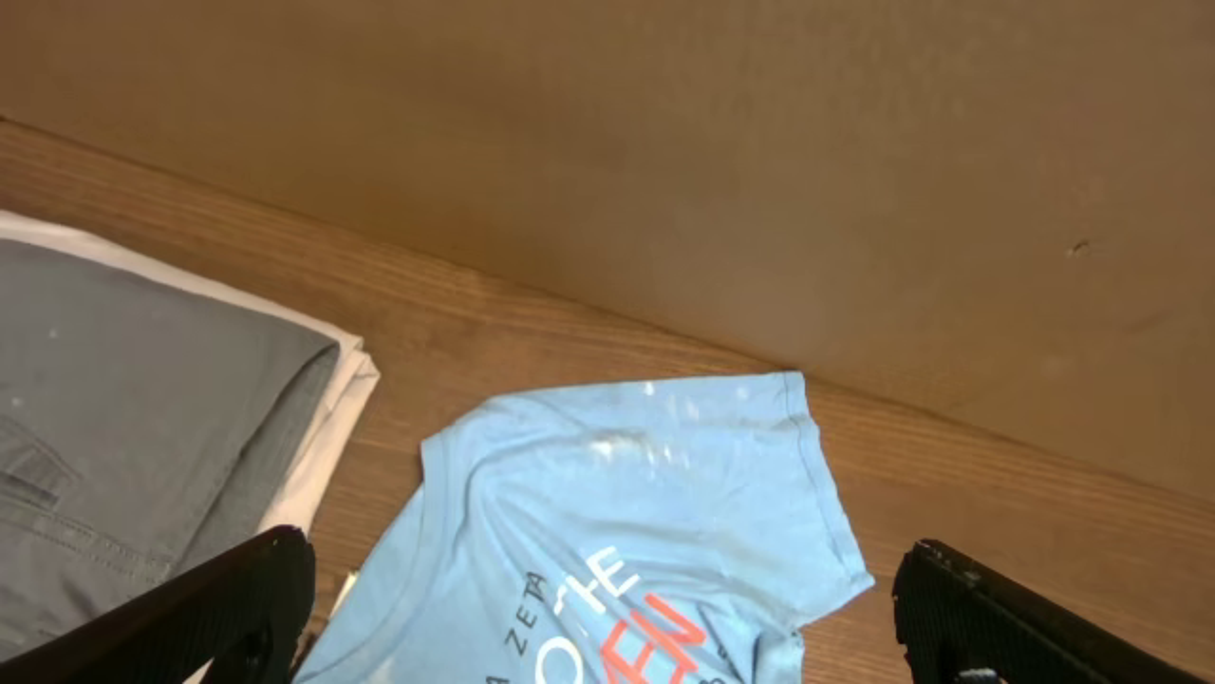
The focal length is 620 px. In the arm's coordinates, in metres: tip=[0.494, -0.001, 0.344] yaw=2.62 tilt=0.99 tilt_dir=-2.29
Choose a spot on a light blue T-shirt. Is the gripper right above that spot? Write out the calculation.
Light blue T-shirt: at (617, 548)
Going straight down, the gripper lands at: (451, 650)
Gap right in the picture ~ 0.109 m
Gap up in the picture ~ 0.069 m
Picture right, in the arm's axes = (cos(yaw), sin(yaw)) = (cos(2.62), sin(2.62)) = (-0.867, 0.498)
Picture up, in the arm's axes = (-sin(yaw), cos(yaw)) = (-0.498, -0.867)
Move = gap right * picture right + gap up * picture up = 0.109 * (-0.867, 0.498) + 0.069 * (-0.498, -0.867) = (-0.129, -0.006) m
New position = tip + move = (0.494, -0.001) + (-0.129, -0.006) = (0.365, -0.007) m
Length of the move = sqrt((-0.129)**2 + (-0.006)**2) = 0.129 m
Lined up (within 0.02 m)? 0.129 >= 0.02, so no
